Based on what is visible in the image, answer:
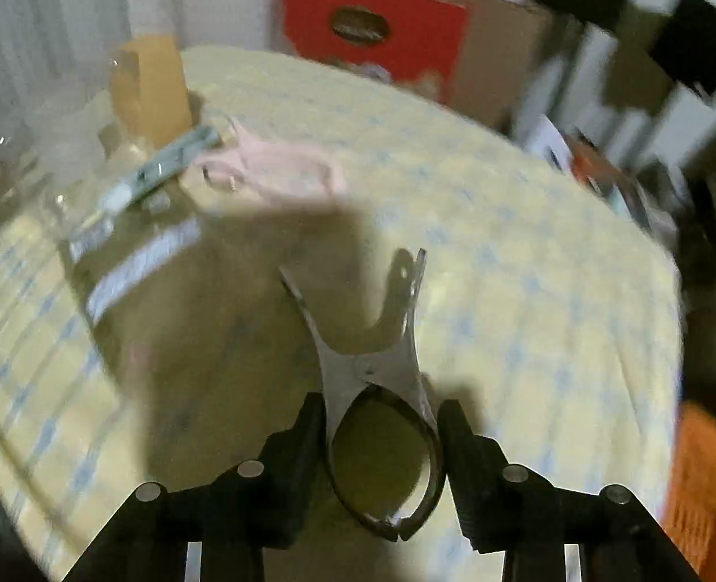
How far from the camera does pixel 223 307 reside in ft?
0.487

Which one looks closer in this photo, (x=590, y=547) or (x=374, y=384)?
(x=590, y=547)

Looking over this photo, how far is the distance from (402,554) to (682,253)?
26.91 inches

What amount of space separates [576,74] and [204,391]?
1021 millimetres

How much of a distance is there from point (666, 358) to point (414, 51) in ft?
1.748

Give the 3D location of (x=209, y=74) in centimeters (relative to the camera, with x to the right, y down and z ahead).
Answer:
(-15.2, -21.8, 28.4)

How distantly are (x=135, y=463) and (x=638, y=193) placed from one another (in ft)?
2.429

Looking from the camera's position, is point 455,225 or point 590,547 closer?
point 590,547

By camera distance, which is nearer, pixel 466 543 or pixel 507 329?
pixel 466 543

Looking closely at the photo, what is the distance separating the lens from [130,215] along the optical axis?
17.3 centimetres

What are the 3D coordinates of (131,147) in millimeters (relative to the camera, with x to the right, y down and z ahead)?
(-162, -103, 199)

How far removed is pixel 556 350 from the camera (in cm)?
15.2

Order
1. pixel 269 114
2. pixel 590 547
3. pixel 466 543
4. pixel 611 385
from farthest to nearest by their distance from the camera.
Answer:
pixel 269 114 > pixel 611 385 > pixel 466 543 > pixel 590 547

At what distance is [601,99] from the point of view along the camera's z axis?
664 millimetres

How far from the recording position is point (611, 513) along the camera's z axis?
0.162 ft

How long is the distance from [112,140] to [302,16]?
1.552ft

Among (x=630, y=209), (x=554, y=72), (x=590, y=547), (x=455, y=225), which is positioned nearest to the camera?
(x=590, y=547)

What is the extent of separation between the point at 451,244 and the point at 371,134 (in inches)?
4.22

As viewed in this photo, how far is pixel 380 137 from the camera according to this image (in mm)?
230

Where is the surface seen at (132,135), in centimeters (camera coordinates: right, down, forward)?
(-15.7, -10.9, 19.1)

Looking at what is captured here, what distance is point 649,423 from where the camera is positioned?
0.420ft

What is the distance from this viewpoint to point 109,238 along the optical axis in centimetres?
16.3

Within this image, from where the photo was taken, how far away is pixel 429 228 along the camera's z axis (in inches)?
7.30
